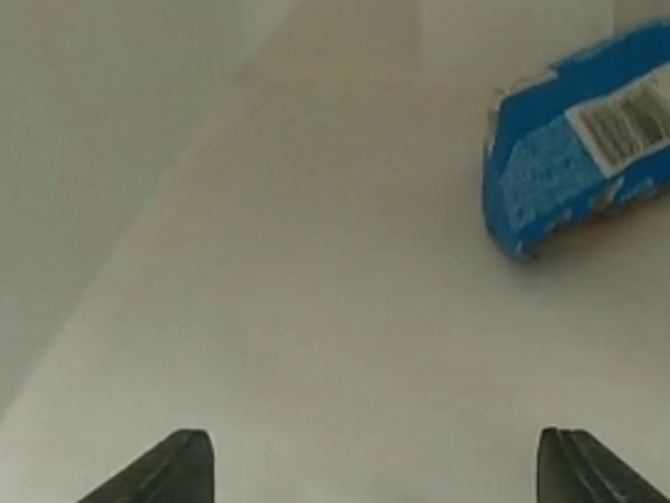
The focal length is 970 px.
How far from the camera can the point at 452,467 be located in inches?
8.94

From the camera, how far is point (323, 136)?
35.0cm

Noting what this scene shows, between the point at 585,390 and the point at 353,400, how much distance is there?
0.194 feet

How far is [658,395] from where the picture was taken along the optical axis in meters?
0.238

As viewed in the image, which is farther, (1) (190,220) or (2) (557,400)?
(1) (190,220)

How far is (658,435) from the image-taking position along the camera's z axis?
22.6 centimetres

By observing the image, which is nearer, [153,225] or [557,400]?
[557,400]

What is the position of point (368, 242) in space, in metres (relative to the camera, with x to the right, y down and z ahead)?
(0.011, -0.002, 0.301)

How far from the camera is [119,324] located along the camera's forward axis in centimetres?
28.2

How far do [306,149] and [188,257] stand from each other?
0.218 ft

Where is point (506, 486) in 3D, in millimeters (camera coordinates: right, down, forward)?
(40, 55, 220)

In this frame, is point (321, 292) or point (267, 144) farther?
point (267, 144)

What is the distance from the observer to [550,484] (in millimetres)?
131

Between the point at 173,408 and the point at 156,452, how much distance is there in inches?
4.80

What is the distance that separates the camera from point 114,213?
0.309 meters

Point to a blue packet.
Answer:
(626, 141)

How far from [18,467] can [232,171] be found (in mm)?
133

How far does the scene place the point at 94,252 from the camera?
0.298 m
